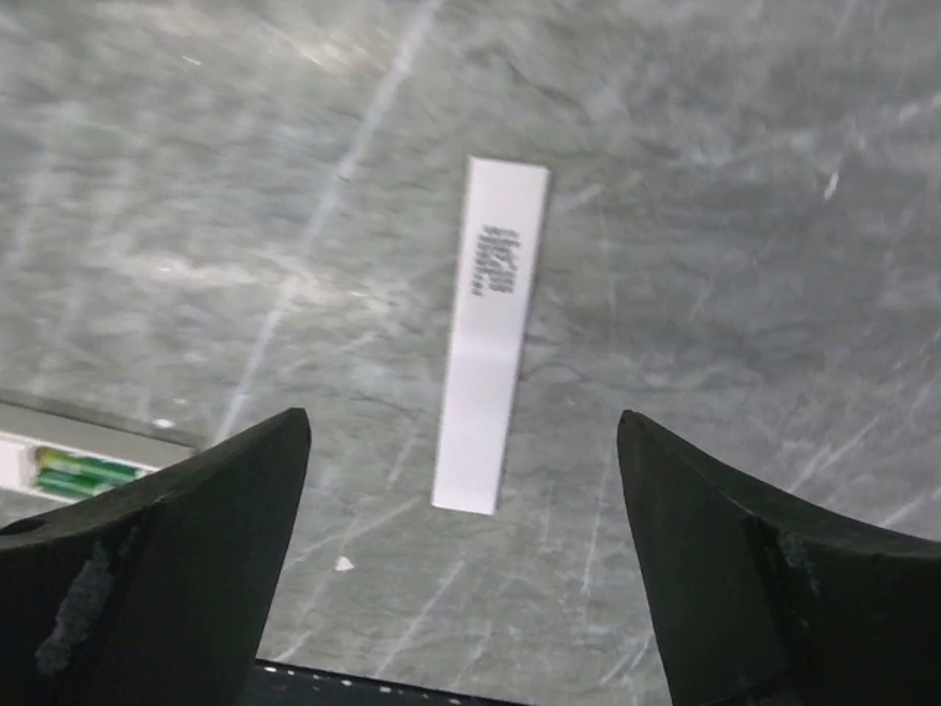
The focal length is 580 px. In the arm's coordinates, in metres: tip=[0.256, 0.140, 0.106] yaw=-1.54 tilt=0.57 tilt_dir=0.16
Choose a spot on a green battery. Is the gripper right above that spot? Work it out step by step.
Green battery: pixel (50, 459)
Where the gripper would land: (488, 329)
Gap right in the picture ≈ -0.184 m
Gap up in the picture ≈ -0.054 m
Picture right, in the arm's axes = (cos(yaw), sin(yaw)) = (cos(-1.54), sin(-1.54)) = (0.031, -1.000)
Picture up, in the arm's axes = (-sin(yaw), cos(yaw)) = (1.000, 0.031)
Move = gap right × picture right + gap up × picture up = -0.184 × (0.031, -1.000) + (-0.054) × (1.000, 0.031) = (-0.060, 0.182) m
Target = tip + move = (0.256, 0.140) + (-0.060, 0.182) = (0.196, 0.322) m
Distance to move = √((-0.060)² + 0.182²) = 0.192 m
Lined up (within 0.02 m)? 0.192 ≥ 0.02, so no
